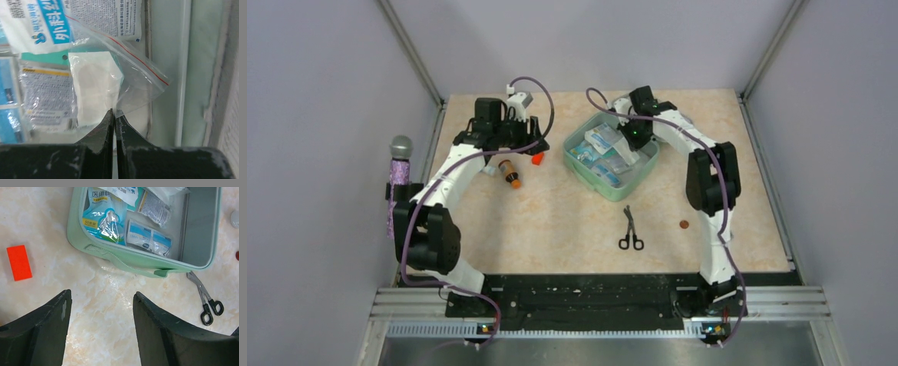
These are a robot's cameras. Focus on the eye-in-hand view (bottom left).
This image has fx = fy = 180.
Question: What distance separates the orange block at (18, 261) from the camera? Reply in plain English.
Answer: The depth at the orange block at (18, 261) is 26.8 centimeters.

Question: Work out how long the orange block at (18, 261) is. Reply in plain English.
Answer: A ruler laid along the orange block at (18, 261) would read about 5.1 centimeters.

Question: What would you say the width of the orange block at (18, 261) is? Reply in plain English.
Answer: The estimated width of the orange block at (18, 261) is 2.6 centimeters.

